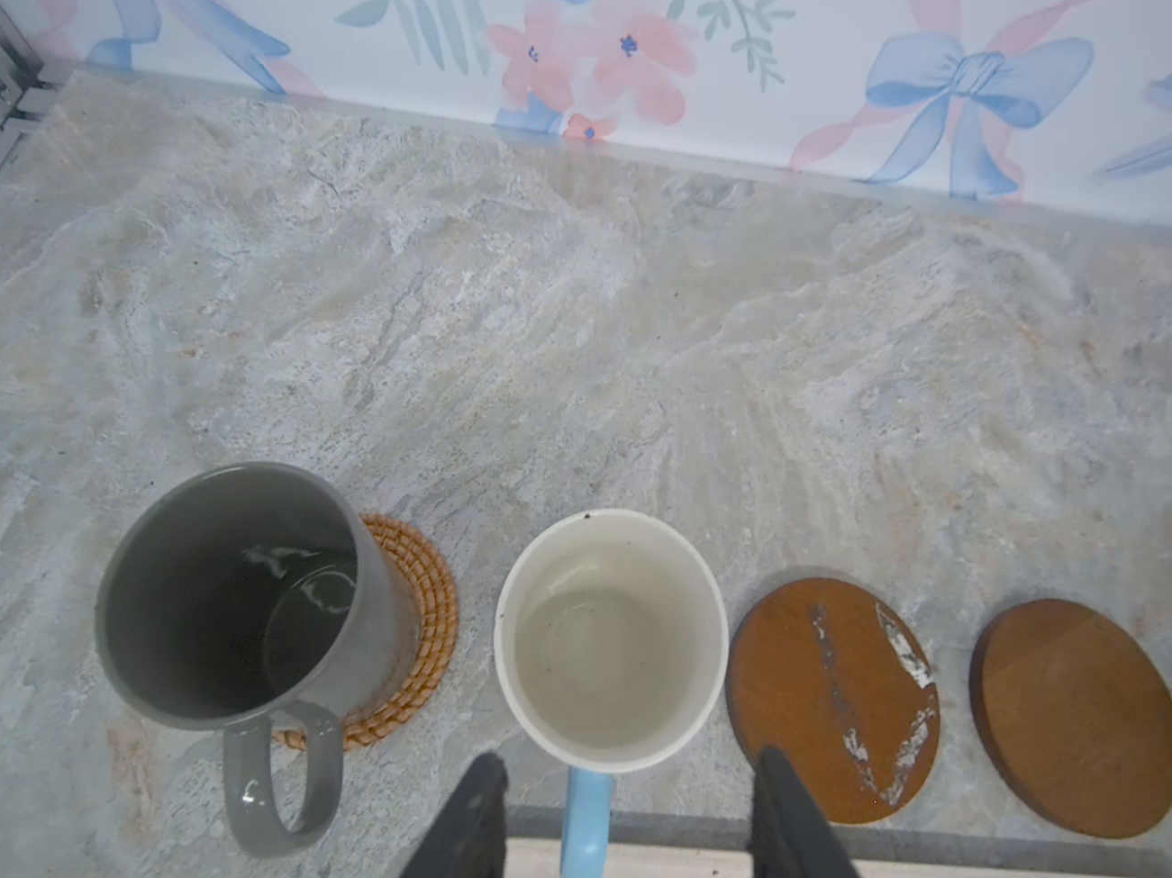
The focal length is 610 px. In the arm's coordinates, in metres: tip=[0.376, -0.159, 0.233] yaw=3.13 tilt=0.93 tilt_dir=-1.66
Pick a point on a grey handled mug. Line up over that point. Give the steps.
Grey handled mug: at (256, 606)
Where the gripper would land: (574, 774)
Error right in the image ≈ -0.142 m
Error up in the image ≈ 0.063 m
Image right, in the arm's axes = (cos(yaw), sin(yaw)) = (cos(3.13), sin(3.13)) = (-1.000, 0.012)
Image up, in the arm's axes = (-sin(yaw), cos(yaw)) = (-0.012, -1.000)
Move = error right × image right + error up × image up = -0.142 × (-1.000, 0.012) + 0.063 × (-0.012, -1.000) = (0.141, -0.065) m
Target = tip + move = (0.376, -0.159) + (0.141, -0.065) = (0.517, -0.224) m
Length of the move = √(0.141² + (-0.065)²) = 0.155 m
Lined up to begin with (within 0.02 m)? 0.155 ≥ 0.02, so no
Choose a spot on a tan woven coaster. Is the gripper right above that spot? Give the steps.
Tan woven coaster: at (436, 598)
Where the gripper would land: (574, 774)
Error right in the image ≈ -0.068 m
Error up in the image ≈ 0.074 m
Image right, in the arm's axes = (cos(yaw), sin(yaw)) = (cos(3.13), sin(3.13)) = (-1.000, 0.012)
Image up, in the arm's axes = (-sin(yaw), cos(yaw)) = (-0.012, -1.000)
Move = error right × image right + error up × image up = -0.068 × (-1.000, 0.012) + 0.074 × (-0.012, -1.000) = (0.067, -0.075) m
Target = tip + move = (0.376, -0.159) + (0.067, -0.075) = (0.443, -0.234) m
Length of the move = √(0.067² + (-0.075)²) = 0.101 m
Lined up (within 0.02 m)? 0.101 ≥ 0.02, so no
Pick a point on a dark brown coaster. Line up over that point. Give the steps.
Dark brown coaster: at (832, 692)
Where the gripper would land: (574, 774)
Error right in the image ≈ 0.135 m
Error up in the image ≈ 0.032 m
Image right, in the arm's axes = (cos(yaw), sin(yaw)) = (cos(3.13), sin(3.13)) = (-1.000, 0.012)
Image up, in the arm's axes = (-sin(yaw), cos(yaw)) = (-0.012, -1.000)
Move = error right × image right + error up × image up = 0.135 × (-1.000, 0.012) + 0.032 × (-0.012, -1.000) = (-0.135, -0.030) m
Target = tip + move = (0.376, -0.159) + (-0.135, -0.030) = (0.241, -0.189) m
Length of the move = √((-0.135)² + (-0.030)²) = 0.138 m
Lined up to begin with (within 0.02 m)? 0.138 ≥ 0.02, so no
